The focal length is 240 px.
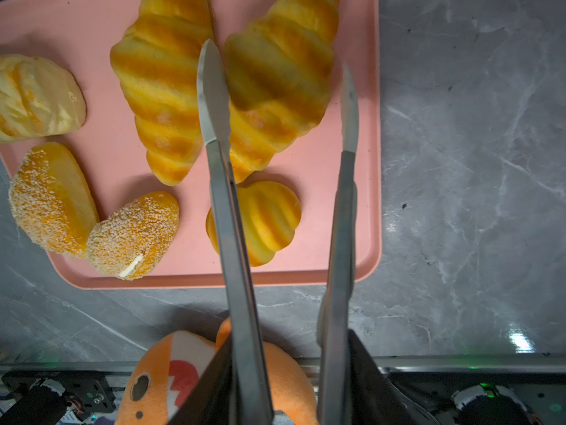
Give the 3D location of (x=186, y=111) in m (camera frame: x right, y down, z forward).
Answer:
(-0.072, -0.072, 0.180)

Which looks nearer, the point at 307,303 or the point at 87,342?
the point at 307,303

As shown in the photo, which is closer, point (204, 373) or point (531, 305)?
point (204, 373)

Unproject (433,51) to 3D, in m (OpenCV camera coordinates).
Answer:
(0.112, -0.113, 0.171)

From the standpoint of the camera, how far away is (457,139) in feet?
0.61

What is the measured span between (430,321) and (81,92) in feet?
1.32

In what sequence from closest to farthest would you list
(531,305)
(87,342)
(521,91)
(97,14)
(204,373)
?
(204,373), (521,91), (97,14), (531,305), (87,342)

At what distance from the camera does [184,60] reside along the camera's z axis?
0.541ft

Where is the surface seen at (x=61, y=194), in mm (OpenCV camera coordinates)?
(-206, -16, 230)

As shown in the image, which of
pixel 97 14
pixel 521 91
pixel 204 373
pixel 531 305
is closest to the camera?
pixel 204 373

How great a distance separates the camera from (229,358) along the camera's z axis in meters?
0.07

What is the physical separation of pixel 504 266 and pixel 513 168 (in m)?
0.09

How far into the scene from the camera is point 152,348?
0.28 meters

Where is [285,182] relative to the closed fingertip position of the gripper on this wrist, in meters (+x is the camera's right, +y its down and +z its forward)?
(0.001, -0.074, 0.127)

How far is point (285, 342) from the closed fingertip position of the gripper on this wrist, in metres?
0.22

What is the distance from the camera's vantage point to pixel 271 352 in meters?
0.28

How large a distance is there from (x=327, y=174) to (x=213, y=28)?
0.14m

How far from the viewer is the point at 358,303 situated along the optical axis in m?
0.26

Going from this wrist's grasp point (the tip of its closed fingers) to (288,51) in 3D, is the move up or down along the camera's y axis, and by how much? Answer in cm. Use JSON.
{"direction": "up", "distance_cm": 14.3}

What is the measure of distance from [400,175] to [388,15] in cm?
11.4

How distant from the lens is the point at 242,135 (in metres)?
0.17

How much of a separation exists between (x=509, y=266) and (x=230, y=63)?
0.29 meters

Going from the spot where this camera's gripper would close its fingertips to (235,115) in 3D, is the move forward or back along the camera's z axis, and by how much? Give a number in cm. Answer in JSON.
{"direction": "forward", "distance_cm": 7.2}

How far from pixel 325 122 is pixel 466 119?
109mm

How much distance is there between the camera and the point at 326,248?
239 millimetres

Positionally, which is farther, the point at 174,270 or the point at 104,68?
the point at 174,270

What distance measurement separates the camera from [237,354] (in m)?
0.07
